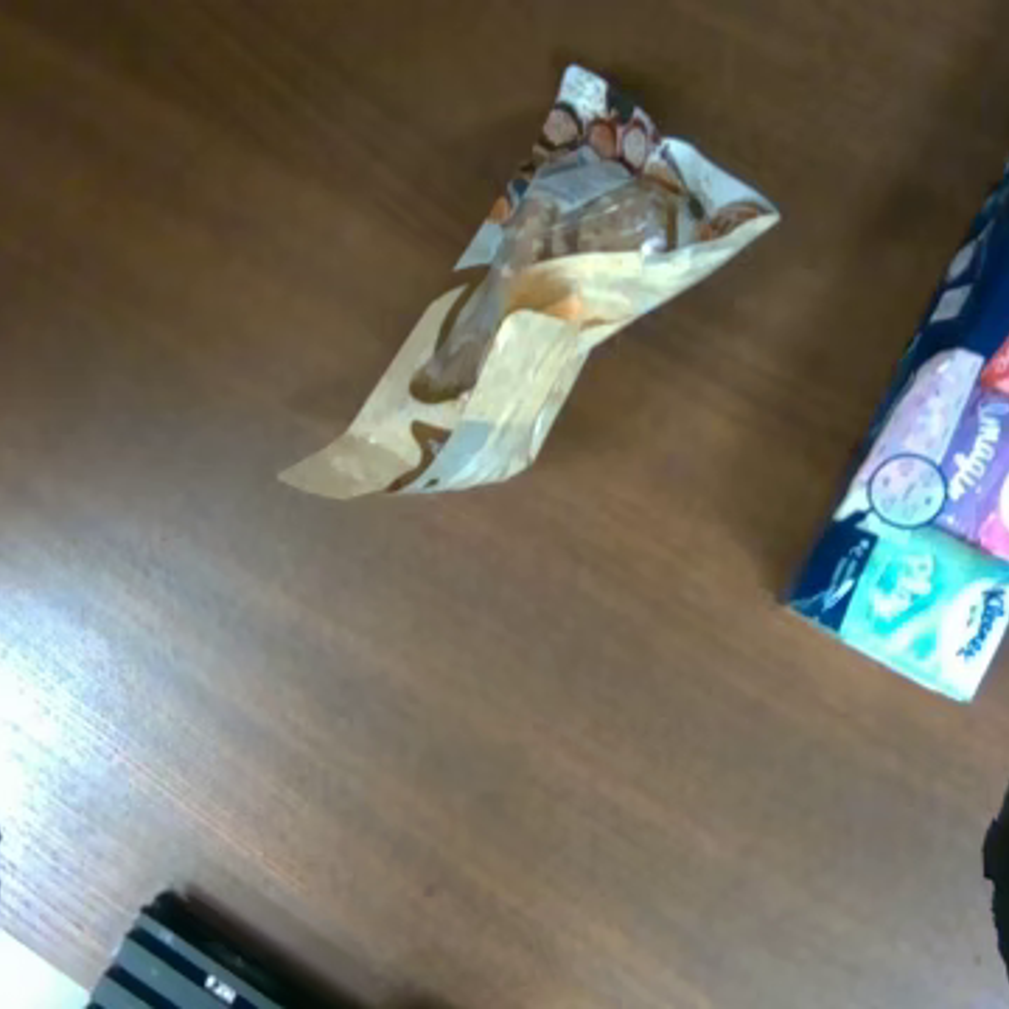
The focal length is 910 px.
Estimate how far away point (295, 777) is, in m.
0.410
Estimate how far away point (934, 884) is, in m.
0.375
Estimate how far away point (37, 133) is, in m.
0.443
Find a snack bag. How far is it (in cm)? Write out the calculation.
Position in the image: (623, 214)
Endpoints: (429, 490), (678, 137)
Size in pixels = √((678 − 429)² + (490 − 137)²) = 432 px
Real size ≈ 16.6 cm
Depth = focal length × real size ÷ size in pixels = 910 × 16.6 ÷ 432 = 35.0 cm
